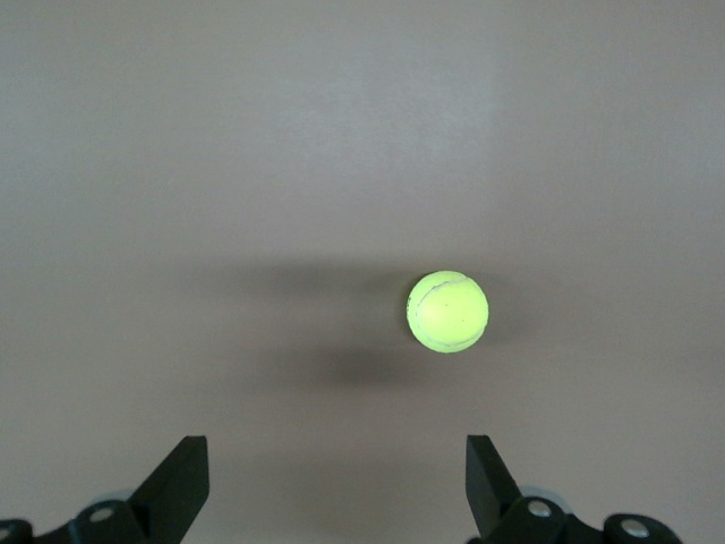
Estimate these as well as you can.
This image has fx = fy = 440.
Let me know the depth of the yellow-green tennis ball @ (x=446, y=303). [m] Approx. 0.345 m.
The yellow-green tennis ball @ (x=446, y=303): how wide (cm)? Approx. 6.6 cm.
